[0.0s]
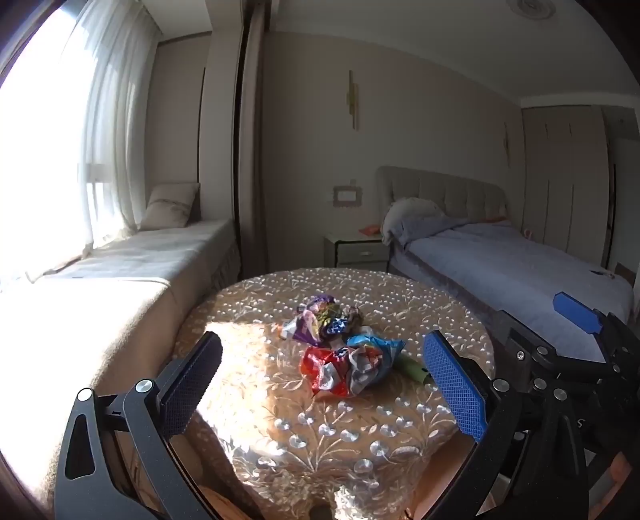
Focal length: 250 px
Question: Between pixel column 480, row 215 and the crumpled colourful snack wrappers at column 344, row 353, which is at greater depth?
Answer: pixel column 480, row 215

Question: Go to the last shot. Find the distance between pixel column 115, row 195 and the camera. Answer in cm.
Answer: about 103.5 cm

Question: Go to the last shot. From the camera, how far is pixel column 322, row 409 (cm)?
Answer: about 32.9 cm

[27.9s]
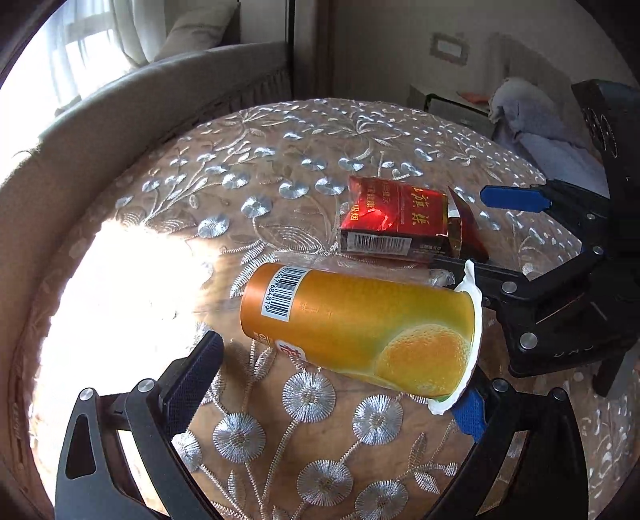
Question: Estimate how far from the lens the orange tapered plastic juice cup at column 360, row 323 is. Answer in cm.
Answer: about 8.1 cm

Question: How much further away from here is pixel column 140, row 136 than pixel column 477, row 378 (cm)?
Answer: about 17.6 cm

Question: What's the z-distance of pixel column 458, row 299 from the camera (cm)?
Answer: about 8.1 cm

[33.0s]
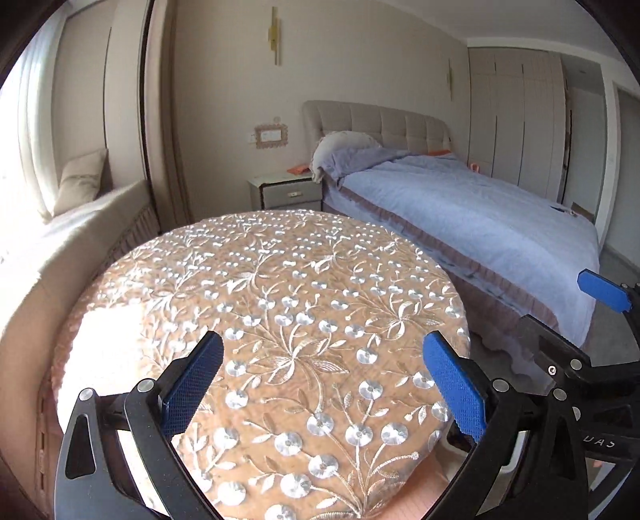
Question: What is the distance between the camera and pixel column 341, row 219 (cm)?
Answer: about 65.0 cm

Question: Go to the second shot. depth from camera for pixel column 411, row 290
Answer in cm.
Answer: about 8.7 cm

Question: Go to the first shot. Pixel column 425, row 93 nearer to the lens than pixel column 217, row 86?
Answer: no

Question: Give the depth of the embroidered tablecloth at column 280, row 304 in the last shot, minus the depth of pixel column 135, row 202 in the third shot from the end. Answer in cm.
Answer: -95.4 cm

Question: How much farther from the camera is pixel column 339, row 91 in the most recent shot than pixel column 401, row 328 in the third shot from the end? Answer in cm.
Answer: 124.8 cm

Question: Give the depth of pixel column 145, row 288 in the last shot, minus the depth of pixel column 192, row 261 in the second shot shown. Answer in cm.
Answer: 24.1 cm

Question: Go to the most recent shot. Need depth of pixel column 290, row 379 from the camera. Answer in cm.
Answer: about 24.6 cm

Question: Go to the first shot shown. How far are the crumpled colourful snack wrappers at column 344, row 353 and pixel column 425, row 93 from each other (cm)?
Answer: about 276.9 cm

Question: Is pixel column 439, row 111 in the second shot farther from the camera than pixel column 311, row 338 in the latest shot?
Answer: yes

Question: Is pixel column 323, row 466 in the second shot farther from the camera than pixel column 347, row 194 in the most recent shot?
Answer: no

